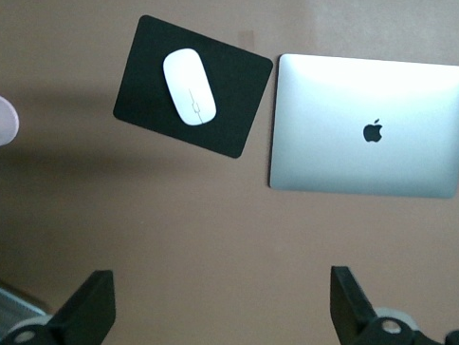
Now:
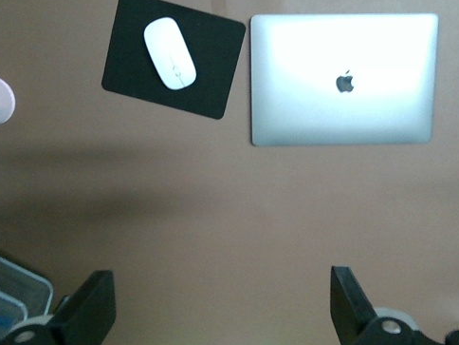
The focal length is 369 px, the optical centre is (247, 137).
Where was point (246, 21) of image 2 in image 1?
[274, 58]
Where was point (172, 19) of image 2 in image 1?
[194, 50]
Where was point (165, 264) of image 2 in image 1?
[168, 300]
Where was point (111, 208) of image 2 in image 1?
[115, 240]
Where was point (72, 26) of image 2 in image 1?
[85, 48]
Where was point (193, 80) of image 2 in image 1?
[213, 117]
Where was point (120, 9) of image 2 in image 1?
[139, 35]
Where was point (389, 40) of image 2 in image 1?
[424, 90]
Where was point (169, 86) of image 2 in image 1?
[186, 121]
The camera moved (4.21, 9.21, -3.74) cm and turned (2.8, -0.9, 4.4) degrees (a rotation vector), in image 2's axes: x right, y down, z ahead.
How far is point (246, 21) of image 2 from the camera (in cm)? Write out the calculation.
Match in image 1: (274, 58)
Lens distortion: small
With the camera's turn undone = (274, 58) rotated by (-2.8, 0.9, -4.4) degrees = (274, 75)
Disparity in y = 75 - 21 = 54 px
Pixels from centre = 75 - 137 = -62 px
Depth = (focal length × move down - pixels from centre × move ahead) / disparity = (369 × 9.21 - (-62) × (-3.74)) / 54 = (3398.49 - 231.88) / 54 = 3166.61 / 54 = 58.6 cm
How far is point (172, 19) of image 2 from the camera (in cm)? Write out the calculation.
Match in image 1: (194, 50)
Lens distortion: small
With the camera's turn undone = (194, 50) rotated by (-2.8, 0.9, -4.4) degrees = (195, 73)
Disparity in y = 73 - 19 = 54 px
Pixels from centre = 73 - 137 = -64 px
Depth = (focal length × move down - pixels from centre × move ahead) / disparity = (369 × 9.21 - (-64) × (-3.74)) / 54 = (3398.49 - 239.36) / 54 = 3159.13 / 54 = 58.5 cm
